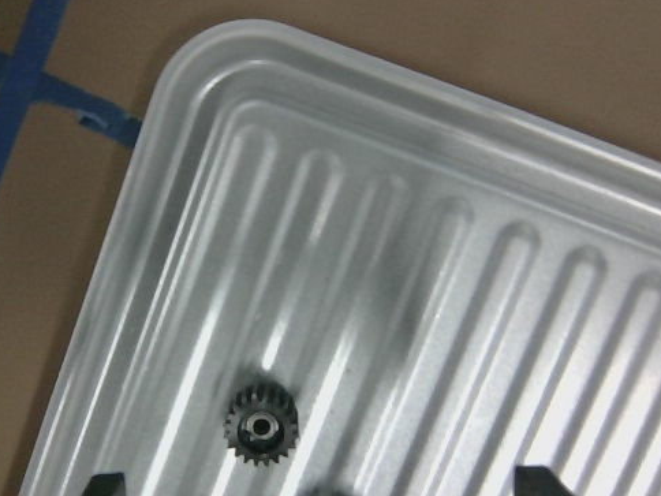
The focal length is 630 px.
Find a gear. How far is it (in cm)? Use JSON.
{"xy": [261, 429], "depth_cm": 18.2}
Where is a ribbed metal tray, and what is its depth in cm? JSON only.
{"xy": [465, 279], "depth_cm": 18.2}
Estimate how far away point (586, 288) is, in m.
0.181
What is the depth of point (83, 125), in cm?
18.5
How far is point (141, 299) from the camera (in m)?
0.187
